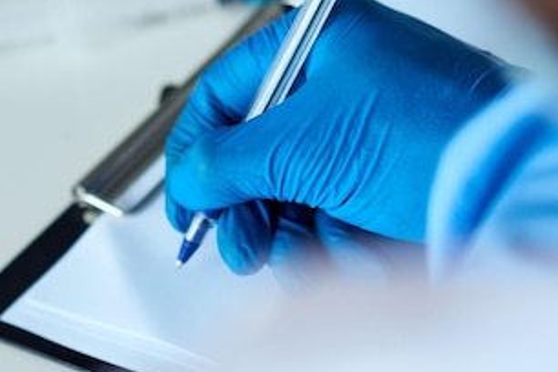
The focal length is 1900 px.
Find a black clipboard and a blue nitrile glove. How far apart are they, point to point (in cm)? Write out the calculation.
Black clipboard: pixel (88, 208), depth: about 66.6 cm
Blue nitrile glove: pixel (327, 135), depth: about 60.5 cm
Offset in the image plane: about 8.2 cm
Depth offset = 66.6 - 60.5 = 6.1 cm
Total distance = sqrt(offset in the image plane^2 + depth offset^2) = sqrt(8.2^2 + 6.1^2) = 10.2 cm
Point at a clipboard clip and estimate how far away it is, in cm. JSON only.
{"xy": [152, 134], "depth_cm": 68.5}
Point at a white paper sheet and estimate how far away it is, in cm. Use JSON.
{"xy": [139, 299], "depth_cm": 62.4}
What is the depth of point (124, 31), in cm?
74.9
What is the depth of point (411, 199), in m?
0.604
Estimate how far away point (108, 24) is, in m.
0.751
